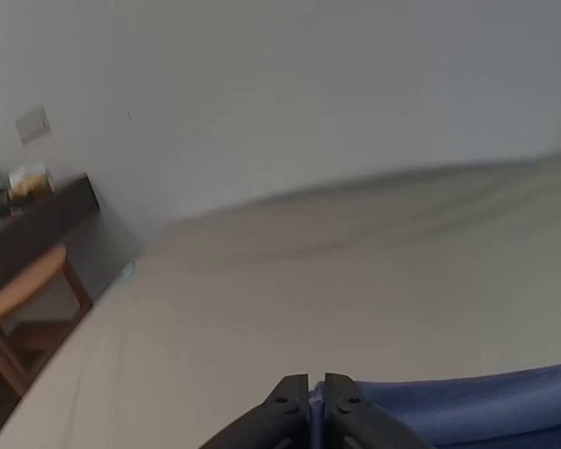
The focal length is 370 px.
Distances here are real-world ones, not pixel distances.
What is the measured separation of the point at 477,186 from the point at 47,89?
1.417 metres

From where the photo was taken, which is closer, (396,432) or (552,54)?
(396,432)

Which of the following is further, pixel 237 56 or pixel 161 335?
pixel 237 56

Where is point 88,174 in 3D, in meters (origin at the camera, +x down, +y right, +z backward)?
(-0.175, -0.695, -1.216)

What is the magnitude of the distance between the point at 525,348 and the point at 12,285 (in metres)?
1.109

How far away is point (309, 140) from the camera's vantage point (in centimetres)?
104.5

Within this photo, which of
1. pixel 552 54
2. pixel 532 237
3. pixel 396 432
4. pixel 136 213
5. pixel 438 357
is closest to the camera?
pixel 396 432

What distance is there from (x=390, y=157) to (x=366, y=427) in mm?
1023

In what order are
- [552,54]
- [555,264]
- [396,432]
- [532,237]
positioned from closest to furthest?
[396,432] → [555,264] → [532,237] → [552,54]

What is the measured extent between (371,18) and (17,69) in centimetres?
124.7

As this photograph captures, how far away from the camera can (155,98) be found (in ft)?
3.478

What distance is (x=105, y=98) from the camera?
3.555 ft

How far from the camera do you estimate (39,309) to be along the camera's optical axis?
5.142ft

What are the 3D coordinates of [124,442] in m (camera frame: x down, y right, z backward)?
(0.303, -0.225, -0.434)

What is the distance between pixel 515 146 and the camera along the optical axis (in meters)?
0.938

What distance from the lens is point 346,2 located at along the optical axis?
2.822 ft

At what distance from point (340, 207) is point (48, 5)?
3.905 ft

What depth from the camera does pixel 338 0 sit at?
86.2 cm

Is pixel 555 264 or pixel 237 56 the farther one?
pixel 237 56

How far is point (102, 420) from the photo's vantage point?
1.572ft

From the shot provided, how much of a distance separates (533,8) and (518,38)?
0.108 meters

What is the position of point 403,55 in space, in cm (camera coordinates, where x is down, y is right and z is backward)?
(-46.1, 32.5, -89.5)

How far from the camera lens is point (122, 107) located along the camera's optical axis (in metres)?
1.087
